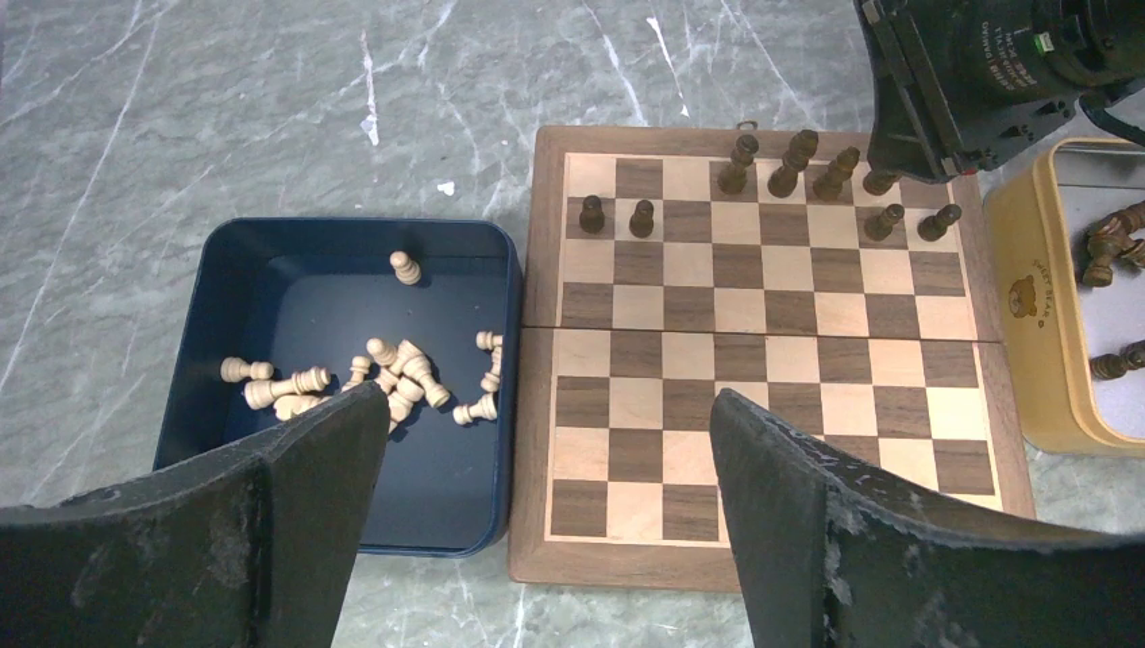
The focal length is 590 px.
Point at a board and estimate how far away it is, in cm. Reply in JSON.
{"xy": [752, 303], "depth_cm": 35.4}
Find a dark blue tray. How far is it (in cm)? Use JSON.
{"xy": [300, 293], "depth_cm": 38.9}
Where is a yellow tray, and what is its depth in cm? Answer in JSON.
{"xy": [1063, 417], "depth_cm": 32.0}
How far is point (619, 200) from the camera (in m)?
0.377
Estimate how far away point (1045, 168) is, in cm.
34.4
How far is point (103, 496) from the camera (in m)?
0.077
